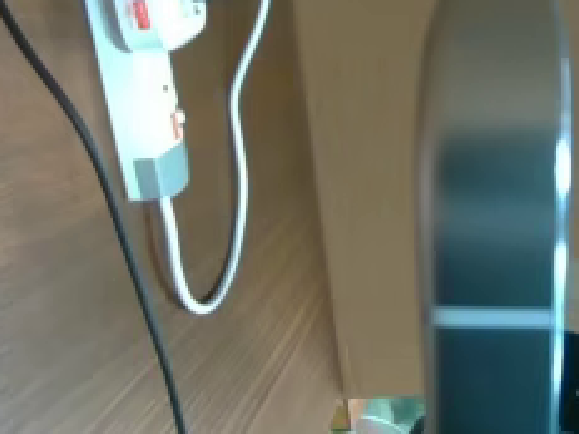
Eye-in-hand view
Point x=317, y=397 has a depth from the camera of 94.6cm.
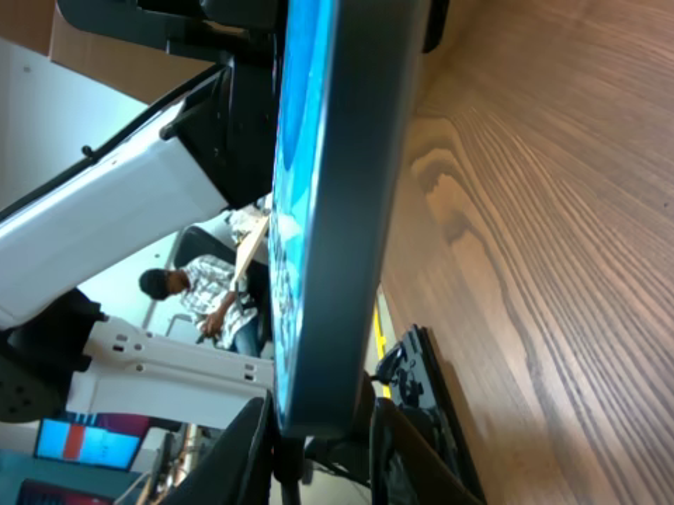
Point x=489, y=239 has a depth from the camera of 52.3cm.
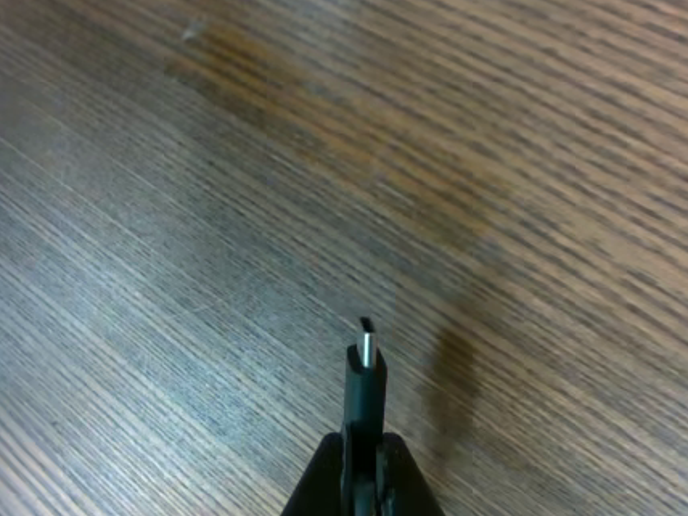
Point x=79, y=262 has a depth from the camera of 15.1cm.
